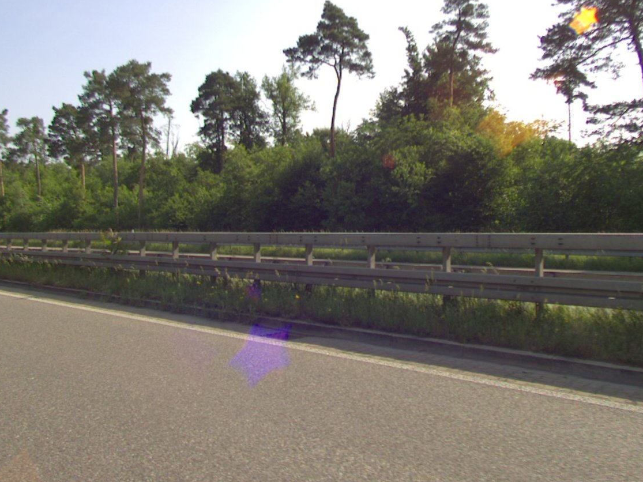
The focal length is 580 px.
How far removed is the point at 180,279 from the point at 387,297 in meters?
4.69

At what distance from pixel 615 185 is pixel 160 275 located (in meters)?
25.8

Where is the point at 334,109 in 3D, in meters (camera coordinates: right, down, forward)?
(1.15, -11.20, 50.10)

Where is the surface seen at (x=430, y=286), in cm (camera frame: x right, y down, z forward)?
(149, 60, 793)

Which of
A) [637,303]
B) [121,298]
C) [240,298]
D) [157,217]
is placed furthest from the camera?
[157,217]

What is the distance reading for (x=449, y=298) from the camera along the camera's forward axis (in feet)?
28.5

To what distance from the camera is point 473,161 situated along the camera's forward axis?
36.0 m

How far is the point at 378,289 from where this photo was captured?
8.54 meters

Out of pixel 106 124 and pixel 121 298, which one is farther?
pixel 106 124

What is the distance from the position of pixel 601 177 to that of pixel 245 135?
48430 mm

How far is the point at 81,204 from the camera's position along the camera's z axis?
235ft

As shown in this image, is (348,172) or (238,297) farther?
(348,172)

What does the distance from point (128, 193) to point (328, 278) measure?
221ft

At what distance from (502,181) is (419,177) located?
5259 millimetres

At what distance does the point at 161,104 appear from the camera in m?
61.3

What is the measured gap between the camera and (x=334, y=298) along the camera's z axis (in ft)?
28.4

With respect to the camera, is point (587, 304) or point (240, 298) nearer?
point (587, 304)

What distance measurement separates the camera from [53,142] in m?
75.5

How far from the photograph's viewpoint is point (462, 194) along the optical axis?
118ft

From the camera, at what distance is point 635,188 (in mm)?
32894

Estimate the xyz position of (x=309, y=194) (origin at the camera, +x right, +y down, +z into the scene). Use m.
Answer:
(-0.89, -3.32, 42.23)

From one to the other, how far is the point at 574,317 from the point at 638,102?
1187 inches

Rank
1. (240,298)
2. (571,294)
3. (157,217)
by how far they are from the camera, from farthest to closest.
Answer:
1. (157,217)
2. (240,298)
3. (571,294)
